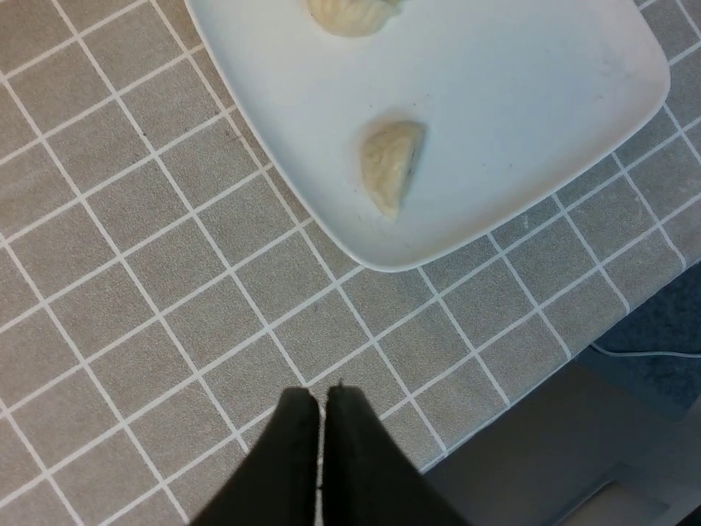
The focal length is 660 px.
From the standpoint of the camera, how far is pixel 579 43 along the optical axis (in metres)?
0.419

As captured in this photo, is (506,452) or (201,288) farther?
(506,452)

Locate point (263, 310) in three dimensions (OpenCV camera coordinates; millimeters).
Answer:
(-50, 27, 374)

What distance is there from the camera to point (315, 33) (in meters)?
0.388

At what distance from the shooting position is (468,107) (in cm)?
40.2

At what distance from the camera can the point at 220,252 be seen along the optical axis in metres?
0.372

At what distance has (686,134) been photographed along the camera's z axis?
0.435 m

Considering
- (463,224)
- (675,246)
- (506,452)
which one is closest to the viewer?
(463,224)

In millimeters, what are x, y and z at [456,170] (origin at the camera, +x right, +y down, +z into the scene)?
(63, -55, 397)

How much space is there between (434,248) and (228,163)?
0.128m

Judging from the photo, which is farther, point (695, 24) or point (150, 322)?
point (695, 24)

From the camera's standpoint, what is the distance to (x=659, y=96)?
0.403m

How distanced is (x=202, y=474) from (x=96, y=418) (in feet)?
0.216

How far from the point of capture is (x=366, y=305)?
0.386 m

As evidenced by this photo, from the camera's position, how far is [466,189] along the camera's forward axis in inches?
15.63

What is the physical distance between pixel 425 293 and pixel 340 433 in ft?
0.987

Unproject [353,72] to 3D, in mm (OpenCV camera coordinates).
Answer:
(2, -112, 391)

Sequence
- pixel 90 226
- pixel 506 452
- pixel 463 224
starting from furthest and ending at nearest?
pixel 506 452 > pixel 463 224 > pixel 90 226

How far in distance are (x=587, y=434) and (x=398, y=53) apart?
0.418m

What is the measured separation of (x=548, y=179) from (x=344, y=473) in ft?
1.127

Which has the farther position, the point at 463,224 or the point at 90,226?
the point at 463,224

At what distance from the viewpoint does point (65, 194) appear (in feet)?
1.180

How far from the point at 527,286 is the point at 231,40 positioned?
226mm
